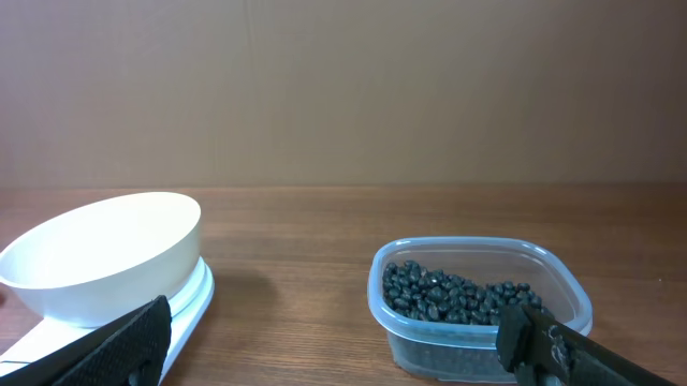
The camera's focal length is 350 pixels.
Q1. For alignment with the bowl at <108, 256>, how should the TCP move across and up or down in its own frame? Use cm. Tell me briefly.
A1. Shift 24.8 centimetres to the left and 14.4 centimetres down.

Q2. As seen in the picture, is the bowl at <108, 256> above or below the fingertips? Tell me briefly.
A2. In the picture, the bowl at <108, 256> is above the fingertips.

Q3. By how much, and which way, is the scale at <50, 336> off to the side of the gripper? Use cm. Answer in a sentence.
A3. To be in line with the scale at <50, 336>, the fingertips should slide 26.6 centimetres to the left.

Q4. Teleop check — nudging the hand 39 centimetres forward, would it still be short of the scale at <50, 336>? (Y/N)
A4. N

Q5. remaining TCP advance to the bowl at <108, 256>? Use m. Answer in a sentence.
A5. The fingertips would draw even with the bowl at <108, 256> after a forward move of 0.232 metres.

